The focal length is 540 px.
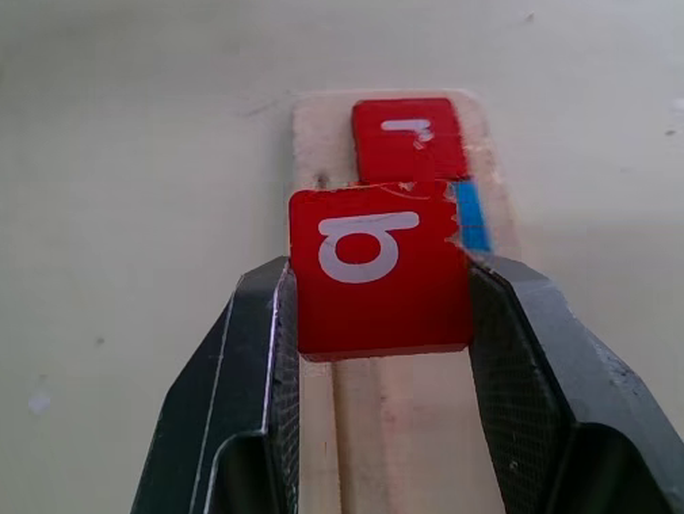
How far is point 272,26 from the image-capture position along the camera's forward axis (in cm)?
19.3

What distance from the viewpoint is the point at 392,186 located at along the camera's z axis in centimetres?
10.0

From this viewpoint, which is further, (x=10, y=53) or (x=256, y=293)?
(x=10, y=53)

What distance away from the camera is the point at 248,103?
17.5 centimetres

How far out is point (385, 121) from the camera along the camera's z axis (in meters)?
0.16

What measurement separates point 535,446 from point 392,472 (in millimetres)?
60

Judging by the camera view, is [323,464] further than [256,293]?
Yes

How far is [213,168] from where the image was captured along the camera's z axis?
0.529ft

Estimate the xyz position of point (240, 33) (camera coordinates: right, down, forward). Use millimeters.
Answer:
(-37, -81, 191)

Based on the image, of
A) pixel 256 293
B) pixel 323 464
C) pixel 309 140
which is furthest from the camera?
pixel 309 140

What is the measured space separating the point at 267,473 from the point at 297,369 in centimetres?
2.4

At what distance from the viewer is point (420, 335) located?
89mm

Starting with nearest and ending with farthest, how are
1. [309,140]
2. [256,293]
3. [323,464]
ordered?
[256,293] → [323,464] → [309,140]

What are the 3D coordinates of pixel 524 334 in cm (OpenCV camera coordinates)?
(2.3, 1.0, 6.9)

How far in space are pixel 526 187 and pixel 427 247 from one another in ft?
0.26

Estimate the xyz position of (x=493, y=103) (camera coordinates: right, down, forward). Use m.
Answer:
(0.050, -0.051, 0.178)

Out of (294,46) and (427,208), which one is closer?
(427,208)

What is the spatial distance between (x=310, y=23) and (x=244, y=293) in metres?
0.14

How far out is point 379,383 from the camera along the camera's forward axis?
128 millimetres

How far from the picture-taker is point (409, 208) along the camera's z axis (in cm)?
9.8

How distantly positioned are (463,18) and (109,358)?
0.17 m

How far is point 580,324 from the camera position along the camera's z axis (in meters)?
0.07

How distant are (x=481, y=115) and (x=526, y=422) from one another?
12.3cm
